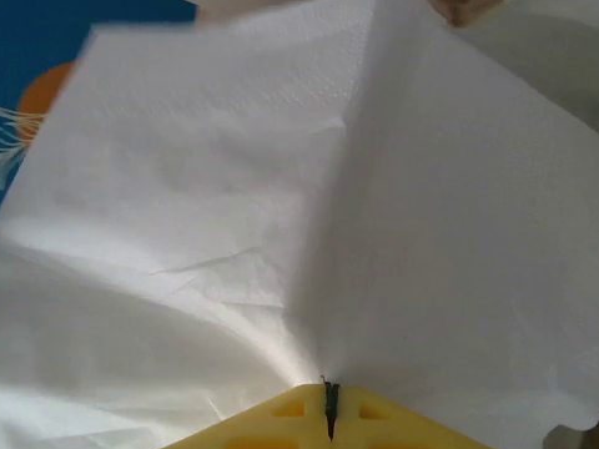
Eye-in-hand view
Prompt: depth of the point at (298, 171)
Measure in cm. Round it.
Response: Approximately 11 centimetres.

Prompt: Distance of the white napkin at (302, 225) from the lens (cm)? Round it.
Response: Close to 10 centimetres.

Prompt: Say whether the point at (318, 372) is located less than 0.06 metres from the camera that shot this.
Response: no

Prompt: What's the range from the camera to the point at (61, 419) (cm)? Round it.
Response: Depth: 11 centimetres.

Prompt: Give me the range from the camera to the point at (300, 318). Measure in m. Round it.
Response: 0.09 metres.

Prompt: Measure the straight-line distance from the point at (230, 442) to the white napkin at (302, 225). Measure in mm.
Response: roughly 44 millimetres

